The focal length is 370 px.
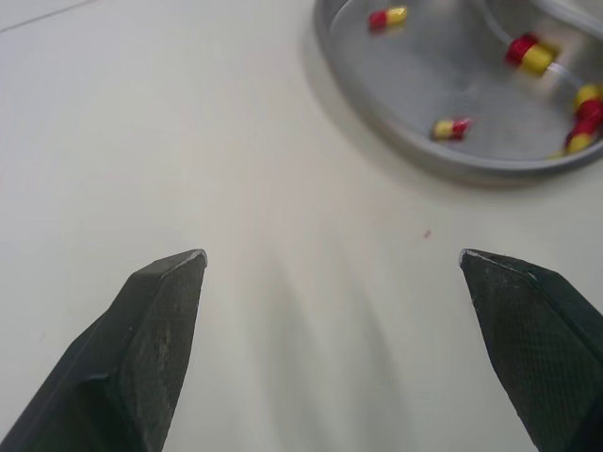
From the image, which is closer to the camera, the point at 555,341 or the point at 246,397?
the point at 555,341

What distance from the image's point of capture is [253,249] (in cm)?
16.9

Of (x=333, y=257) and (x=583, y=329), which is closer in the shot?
(x=583, y=329)

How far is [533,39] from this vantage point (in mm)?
202

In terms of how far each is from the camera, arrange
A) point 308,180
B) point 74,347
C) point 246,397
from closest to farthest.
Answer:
1. point 74,347
2. point 246,397
3. point 308,180

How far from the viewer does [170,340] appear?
0.242ft

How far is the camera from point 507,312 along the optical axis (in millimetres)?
80

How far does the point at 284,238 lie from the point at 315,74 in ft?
0.341

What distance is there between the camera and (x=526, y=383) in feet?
0.242

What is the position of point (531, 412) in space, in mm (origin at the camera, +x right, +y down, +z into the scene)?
(45, 36, 72)

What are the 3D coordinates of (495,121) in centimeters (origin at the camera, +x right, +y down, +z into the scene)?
(9.7, -5.4, 18.7)

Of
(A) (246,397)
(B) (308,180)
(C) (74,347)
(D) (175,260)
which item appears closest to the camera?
(C) (74,347)

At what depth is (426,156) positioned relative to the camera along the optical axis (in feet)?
0.561

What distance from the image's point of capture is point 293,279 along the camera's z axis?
16.2cm

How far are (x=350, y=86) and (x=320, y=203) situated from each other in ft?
0.242

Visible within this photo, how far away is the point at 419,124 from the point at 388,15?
86 millimetres

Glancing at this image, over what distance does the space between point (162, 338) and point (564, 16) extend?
0.812ft

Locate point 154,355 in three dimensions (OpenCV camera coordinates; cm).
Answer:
(-2.6, 2.3, 6.6)

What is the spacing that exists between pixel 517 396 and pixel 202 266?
79mm

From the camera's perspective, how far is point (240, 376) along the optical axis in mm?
146

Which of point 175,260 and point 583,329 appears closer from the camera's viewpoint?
point 583,329

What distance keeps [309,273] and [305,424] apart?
0.058 metres

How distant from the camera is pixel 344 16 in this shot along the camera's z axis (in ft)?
0.764
